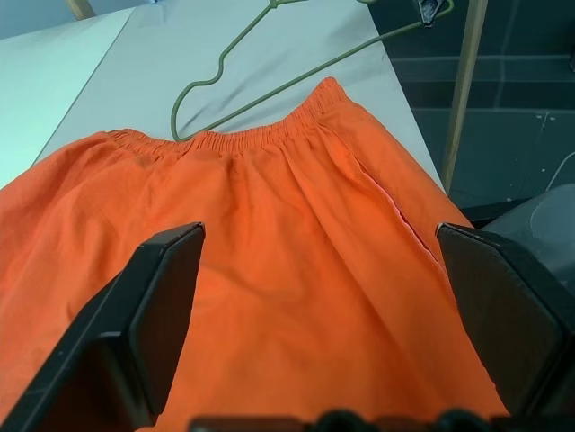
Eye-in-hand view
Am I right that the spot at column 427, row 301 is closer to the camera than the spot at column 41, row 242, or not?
yes
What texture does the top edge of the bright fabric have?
Gathered and ruffled
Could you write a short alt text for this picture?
An orange garment with a gathered waistband lies on a pale surface near a green hanger, between two dark gripper fingers.
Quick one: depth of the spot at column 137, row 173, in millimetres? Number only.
289
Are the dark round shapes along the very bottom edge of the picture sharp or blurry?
Blurry
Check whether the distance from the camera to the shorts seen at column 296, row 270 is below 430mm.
yes
